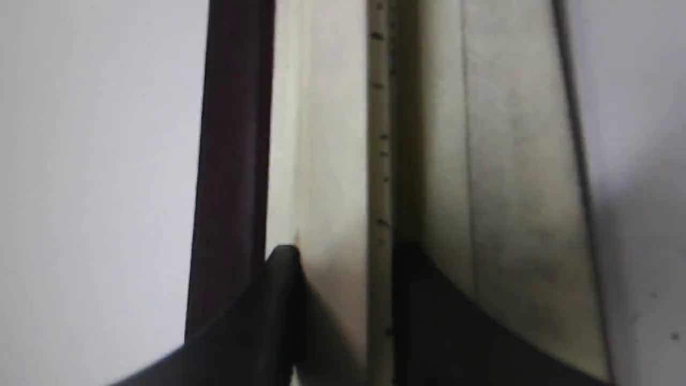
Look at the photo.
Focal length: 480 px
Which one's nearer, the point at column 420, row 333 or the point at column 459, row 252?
point at column 420, row 333
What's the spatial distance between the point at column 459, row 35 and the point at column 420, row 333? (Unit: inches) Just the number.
3.0
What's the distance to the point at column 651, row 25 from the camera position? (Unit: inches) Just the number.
3.7
